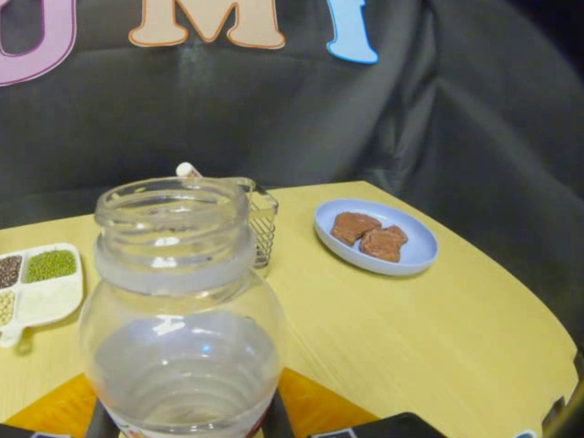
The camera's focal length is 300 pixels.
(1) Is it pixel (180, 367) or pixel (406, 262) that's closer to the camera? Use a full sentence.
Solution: Of pixel (406, 262) and pixel (180, 367), the one nearer the lens is pixel (180, 367).
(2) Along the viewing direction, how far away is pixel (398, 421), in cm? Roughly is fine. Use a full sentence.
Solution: Pixel (398, 421) lies at roughly 7 cm from the camera.
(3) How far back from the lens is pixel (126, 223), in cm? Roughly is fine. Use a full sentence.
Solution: In camera coordinates, pixel (126, 223) has a depth of 6 cm.
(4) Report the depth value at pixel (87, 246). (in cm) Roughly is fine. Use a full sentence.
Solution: From the lens, pixel (87, 246) is about 33 cm away.
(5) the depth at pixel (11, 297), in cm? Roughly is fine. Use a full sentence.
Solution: From the viewpoint of this photo, pixel (11, 297) is 20 cm away.
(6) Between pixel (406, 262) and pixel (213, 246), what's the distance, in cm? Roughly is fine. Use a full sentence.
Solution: As the crow flies, pixel (406, 262) to pixel (213, 246) is 38 cm.
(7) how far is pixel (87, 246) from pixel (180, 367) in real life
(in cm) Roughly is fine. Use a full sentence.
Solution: Between pixel (180, 367) and pixel (87, 246), the distance is 36 cm.
